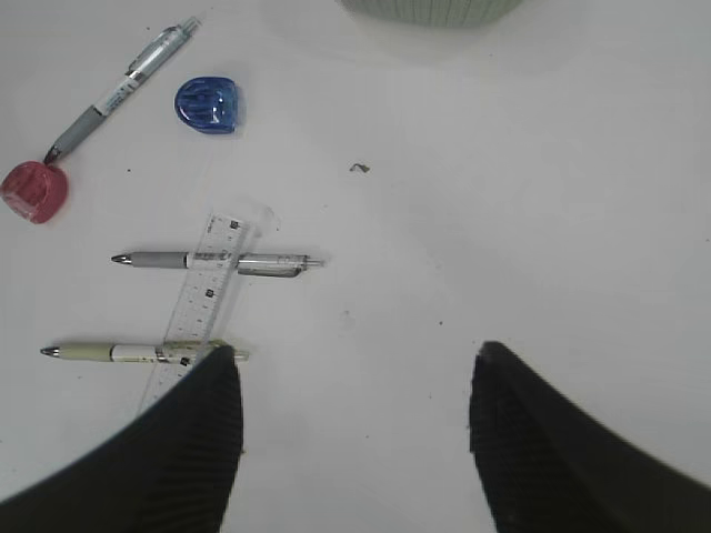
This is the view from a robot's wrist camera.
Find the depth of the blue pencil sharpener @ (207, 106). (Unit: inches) approx. 14.8 inches
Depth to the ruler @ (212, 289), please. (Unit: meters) approx. 0.377 meters
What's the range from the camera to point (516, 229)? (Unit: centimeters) approx. 36.9 centimeters
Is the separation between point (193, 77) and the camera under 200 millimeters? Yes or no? no
